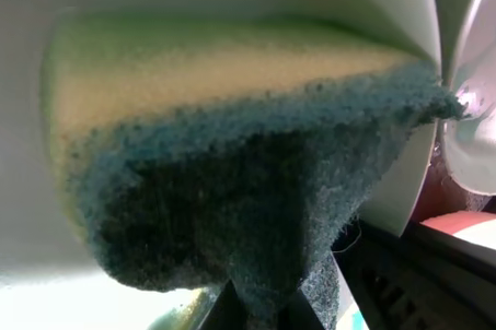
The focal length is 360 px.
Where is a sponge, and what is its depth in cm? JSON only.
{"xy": [232, 124], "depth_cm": 5.9}
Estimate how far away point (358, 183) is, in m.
0.07
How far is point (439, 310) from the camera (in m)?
0.08
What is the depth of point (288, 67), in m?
0.06
